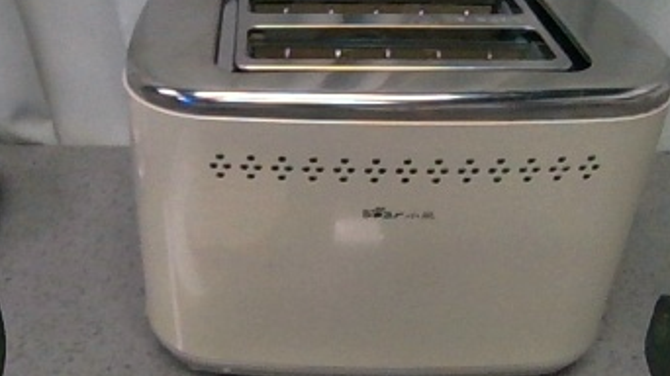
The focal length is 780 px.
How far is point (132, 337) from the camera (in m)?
0.445
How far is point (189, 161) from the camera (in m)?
0.334
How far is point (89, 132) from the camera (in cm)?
63.8
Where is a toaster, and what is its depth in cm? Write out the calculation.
Position in the image: (392, 165)
Edges: (136, 173), (643, 181)
Span in pixels = √((643 − 136)² + (181 − 173)²) = 507 px
Real span ≈ 22.9 cm
Depth = focal length × real span / span in pixels = 780 × 22.9 / 507 = 35.2 cm
